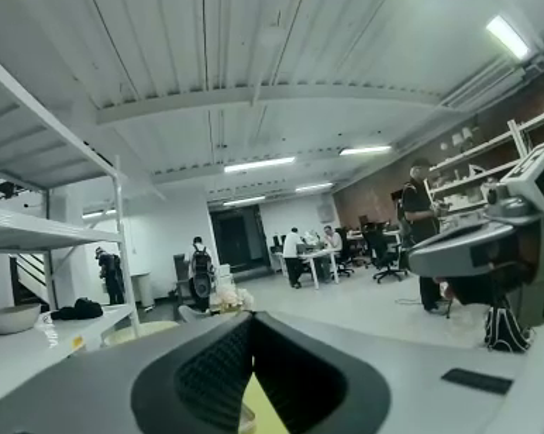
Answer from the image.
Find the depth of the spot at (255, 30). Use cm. It's roughly 141.0 centimetres from the lens.
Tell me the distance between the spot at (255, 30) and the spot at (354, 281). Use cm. The distance is about 446.4 centimetres.
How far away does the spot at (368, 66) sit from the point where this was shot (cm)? Estimated at 213.4 centimetres.
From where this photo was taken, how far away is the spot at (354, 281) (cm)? About 429.2 centimetres from the camera.
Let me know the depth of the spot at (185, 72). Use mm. 1651 millimetres.
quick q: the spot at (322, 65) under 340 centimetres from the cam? yes
